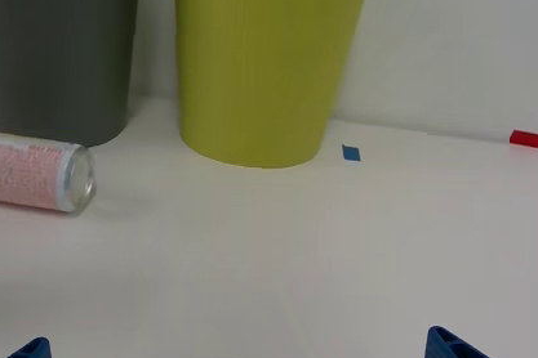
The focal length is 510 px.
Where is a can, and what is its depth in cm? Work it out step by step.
Position in the image: (67, 178)
Edge pixels: (7, 203), (16, 136)
Span in the image = √((16 − 7)² + (203 − 136)²) = 68 px
Actual span ≈ 5.1 cm
Distance from the camera = focal length × actual span / span in the image = 510 × 5.1 / 68 = 38.2 cm
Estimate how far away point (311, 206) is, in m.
0.450
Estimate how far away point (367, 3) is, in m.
0.585
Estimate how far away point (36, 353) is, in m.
0.137
